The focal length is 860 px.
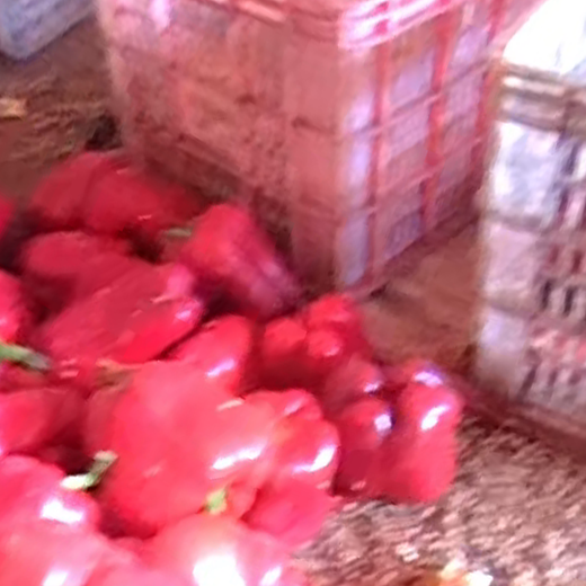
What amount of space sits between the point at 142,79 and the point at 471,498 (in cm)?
49.9

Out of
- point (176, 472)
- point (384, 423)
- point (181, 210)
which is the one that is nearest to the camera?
point (176, 472)

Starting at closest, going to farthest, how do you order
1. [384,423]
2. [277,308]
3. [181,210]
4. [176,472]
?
[176,472] < [384,423] < [277,308] < [181,210]

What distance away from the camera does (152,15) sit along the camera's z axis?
78.0 cm

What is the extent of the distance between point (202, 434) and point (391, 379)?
0.164 meters

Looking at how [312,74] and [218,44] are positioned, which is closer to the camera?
[312,74]

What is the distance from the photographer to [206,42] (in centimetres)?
75.5

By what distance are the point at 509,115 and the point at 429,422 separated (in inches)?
8.58

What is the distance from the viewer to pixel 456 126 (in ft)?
2.629

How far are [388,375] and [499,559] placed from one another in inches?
6.01

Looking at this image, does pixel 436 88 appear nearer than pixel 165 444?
No

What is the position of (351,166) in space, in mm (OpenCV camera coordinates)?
(48, -105, 714)

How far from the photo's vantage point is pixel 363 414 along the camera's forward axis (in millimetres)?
602

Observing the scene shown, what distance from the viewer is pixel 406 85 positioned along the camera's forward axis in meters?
0.697

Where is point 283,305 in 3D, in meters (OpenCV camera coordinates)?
(-0.008, 0.011, 0.735)

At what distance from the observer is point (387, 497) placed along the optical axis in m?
0.650

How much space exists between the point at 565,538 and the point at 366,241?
298 mm

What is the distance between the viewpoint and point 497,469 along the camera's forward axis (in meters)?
0.668

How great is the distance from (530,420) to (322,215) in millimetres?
245

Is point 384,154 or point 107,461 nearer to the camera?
point 107,461

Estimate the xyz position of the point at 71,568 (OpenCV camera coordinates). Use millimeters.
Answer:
(-93, 116, 363)

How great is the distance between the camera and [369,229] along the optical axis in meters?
0.763

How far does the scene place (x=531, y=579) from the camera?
0.598 metres
